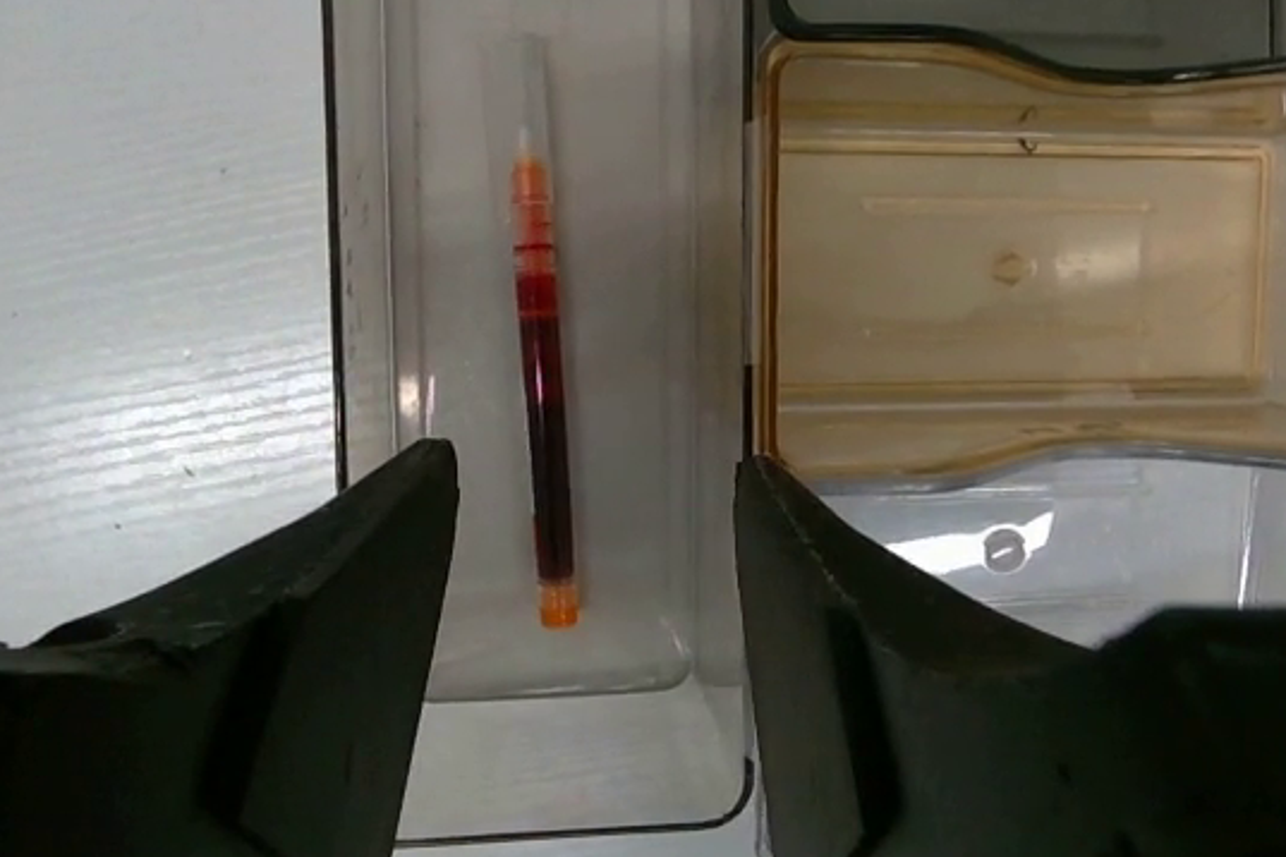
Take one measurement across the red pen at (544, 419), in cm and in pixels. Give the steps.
Actual size ≈ 13.1 cm
Edge pixels: (524, 92), (558, 627)
Apparent size = sqrt((558 - 524)^2 + (627 - 92)^2) = 536 px
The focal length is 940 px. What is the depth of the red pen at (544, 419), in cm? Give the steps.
Distance from the camera = focal length * actual size / apparent size = 940 * 13.1 / 536 = 23.0 cm
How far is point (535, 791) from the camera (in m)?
0.242
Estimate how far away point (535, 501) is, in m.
0.231
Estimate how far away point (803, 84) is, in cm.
17.6
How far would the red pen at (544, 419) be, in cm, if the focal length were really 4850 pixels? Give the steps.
Distance from the camera = focal length * actual size / apparent size = 4850 * 13.1 / 536 = 118.5 cm
